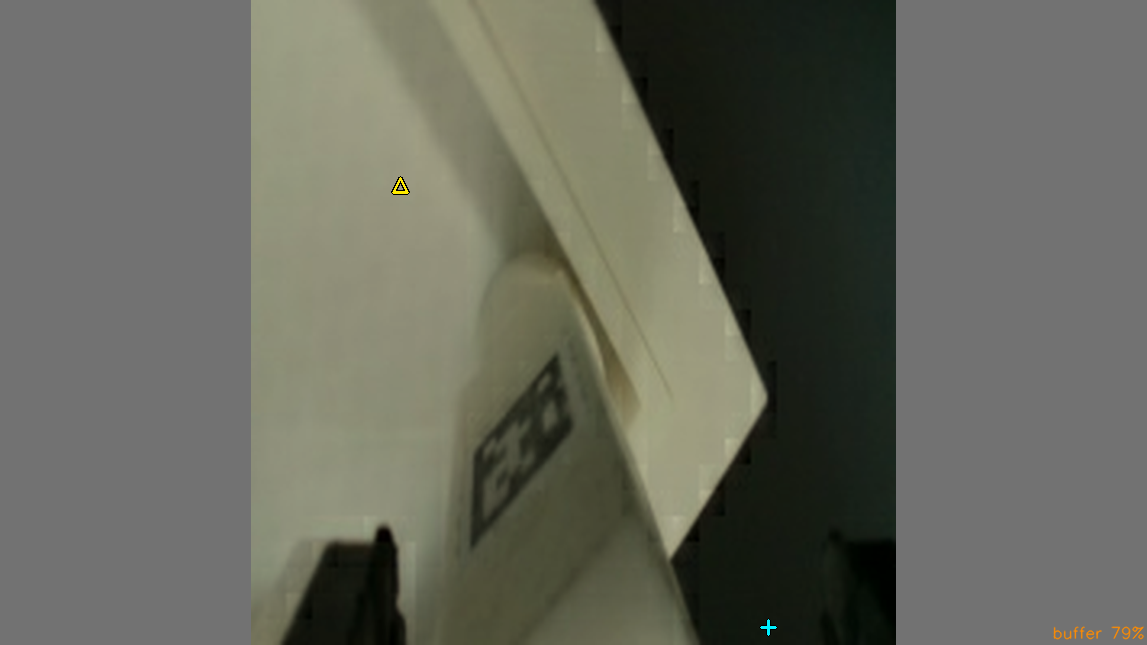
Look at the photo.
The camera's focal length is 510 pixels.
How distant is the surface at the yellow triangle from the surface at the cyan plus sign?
6.0 inches
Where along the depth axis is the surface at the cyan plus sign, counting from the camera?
7.4 inches
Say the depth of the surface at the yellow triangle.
5.3 inches
